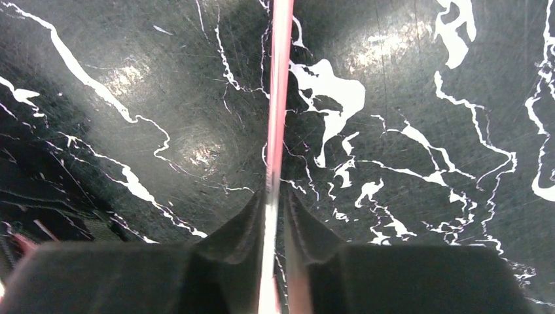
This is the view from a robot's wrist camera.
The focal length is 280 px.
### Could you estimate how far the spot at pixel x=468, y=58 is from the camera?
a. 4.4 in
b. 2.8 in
a

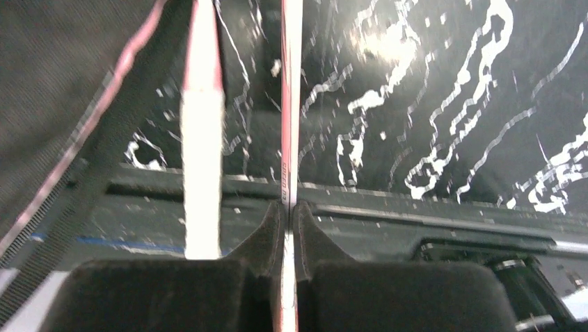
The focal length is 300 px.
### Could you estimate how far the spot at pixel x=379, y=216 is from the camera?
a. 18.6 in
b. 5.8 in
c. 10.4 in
c

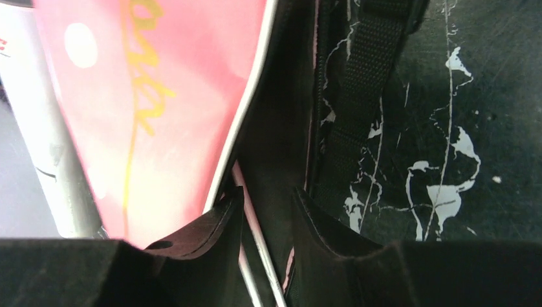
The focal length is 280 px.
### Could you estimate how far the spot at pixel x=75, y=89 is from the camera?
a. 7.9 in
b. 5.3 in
b

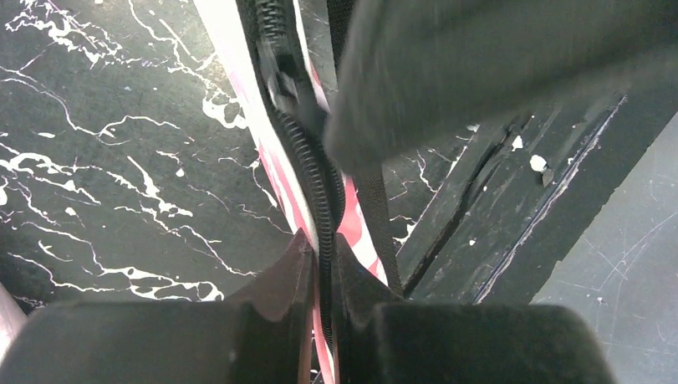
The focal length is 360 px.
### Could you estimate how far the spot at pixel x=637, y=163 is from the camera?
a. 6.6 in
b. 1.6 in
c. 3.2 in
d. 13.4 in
d

